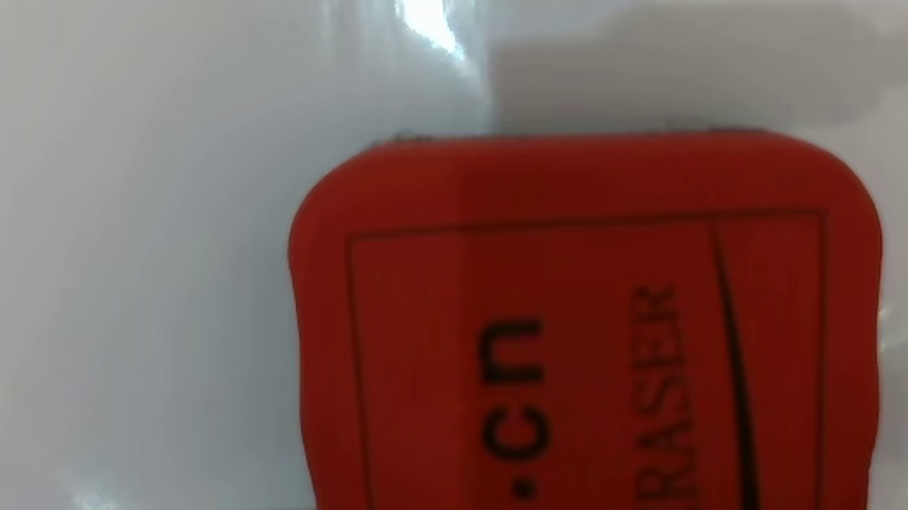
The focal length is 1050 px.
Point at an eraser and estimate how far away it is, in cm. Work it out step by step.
Pixel: (587, 389)
Opposite edges: (306, 450), (872, 450)
Size in the image = 872 − 306 = 566 px
True size ≈ 5.7 cm
Distance from the camera = focal length × true size / size in the image = 1050 × 5.7 / 566 = 10.6 cm
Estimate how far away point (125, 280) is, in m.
0.117
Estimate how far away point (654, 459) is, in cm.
10.7
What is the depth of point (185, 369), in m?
0.119
